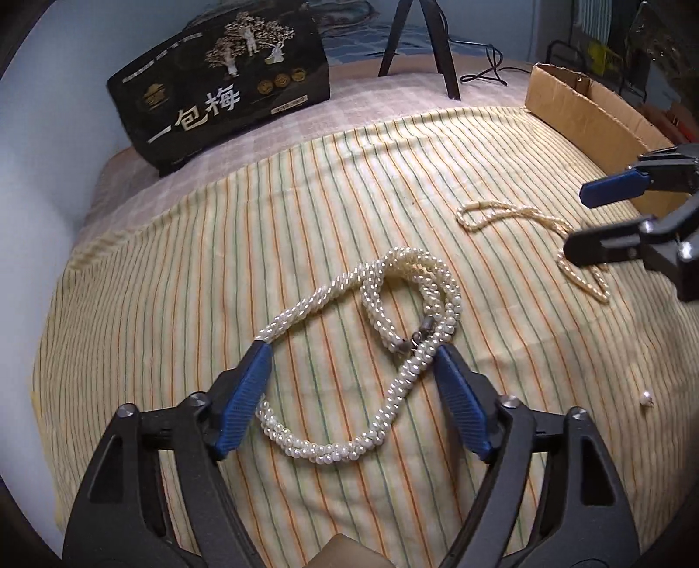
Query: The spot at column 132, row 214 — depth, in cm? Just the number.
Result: 21.0
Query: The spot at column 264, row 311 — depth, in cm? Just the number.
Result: 13.3
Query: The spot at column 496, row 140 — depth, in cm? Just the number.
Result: 19.0
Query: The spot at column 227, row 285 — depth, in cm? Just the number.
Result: 14.4
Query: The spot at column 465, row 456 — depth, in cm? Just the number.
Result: 8.8
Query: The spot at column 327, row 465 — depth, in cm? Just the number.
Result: 9.3
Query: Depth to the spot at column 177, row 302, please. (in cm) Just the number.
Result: 14.2
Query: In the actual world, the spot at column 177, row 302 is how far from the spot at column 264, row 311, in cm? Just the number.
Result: 6.4
